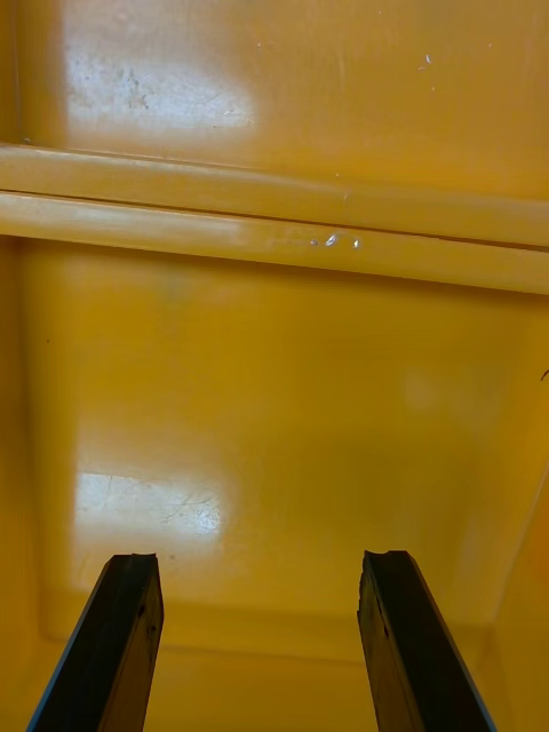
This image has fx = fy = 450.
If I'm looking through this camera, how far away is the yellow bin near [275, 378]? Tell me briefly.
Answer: About 246 mm from the camera.
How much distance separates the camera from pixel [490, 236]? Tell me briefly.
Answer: About 159 mm from the camera.
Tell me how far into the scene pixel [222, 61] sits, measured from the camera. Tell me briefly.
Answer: 201 mm.
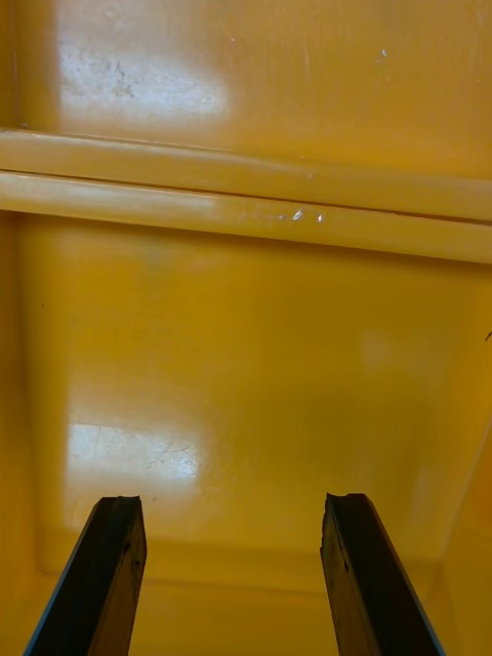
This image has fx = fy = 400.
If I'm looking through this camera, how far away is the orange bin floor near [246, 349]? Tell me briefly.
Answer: About 249 mm from the camera.
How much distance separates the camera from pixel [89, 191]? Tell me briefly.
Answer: About 160 mm from the camera.
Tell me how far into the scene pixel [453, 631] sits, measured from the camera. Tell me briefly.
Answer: 284 mm.
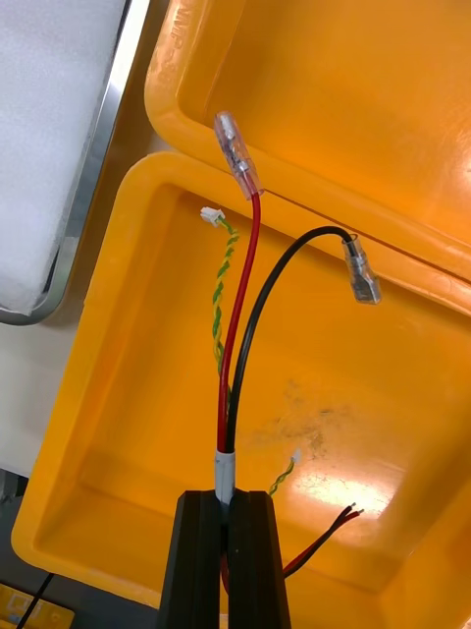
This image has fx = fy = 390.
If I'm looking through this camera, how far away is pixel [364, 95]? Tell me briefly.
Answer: About 229 mm from the camera.
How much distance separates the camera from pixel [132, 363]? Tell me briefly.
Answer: About 295 mm from the camera.
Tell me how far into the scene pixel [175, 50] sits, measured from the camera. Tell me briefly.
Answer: 171 mm.
